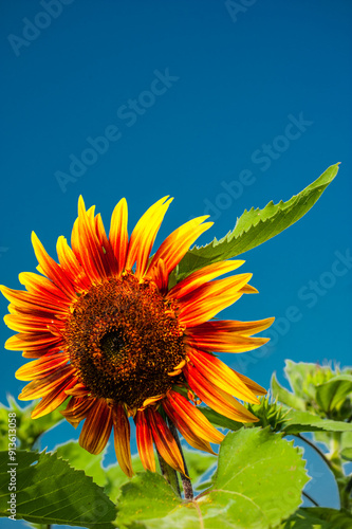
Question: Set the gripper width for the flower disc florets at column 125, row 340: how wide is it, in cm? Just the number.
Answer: 6.7

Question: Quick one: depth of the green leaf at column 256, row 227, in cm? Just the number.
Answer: 45.3

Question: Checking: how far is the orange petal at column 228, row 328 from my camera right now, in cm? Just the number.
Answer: 46.5

